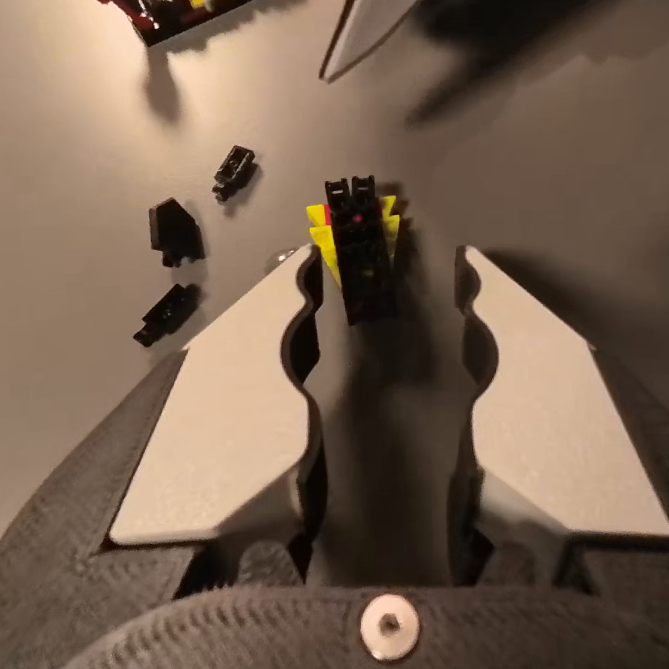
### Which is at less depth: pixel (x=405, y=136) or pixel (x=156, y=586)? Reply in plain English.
Checking pixel (x=405, y=136) against pixel (x=156, y=586), the one with less depth is pixel (x=156, y=586).

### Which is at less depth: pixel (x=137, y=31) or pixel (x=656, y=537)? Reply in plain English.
Checking pixel (x=137, y=31) against pixel (x=656, y=537), the one with less depth is pixel (x=656, y=537).

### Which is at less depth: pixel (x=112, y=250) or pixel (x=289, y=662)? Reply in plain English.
Checking pixel (x=112, y=250) against pixel (x=289, y=662), the one with less depth is pixel (x=289, y=662).

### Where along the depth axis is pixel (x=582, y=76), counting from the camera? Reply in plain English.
The scene depth at pixel (x=582, y=76) is 18.3 centimeters.

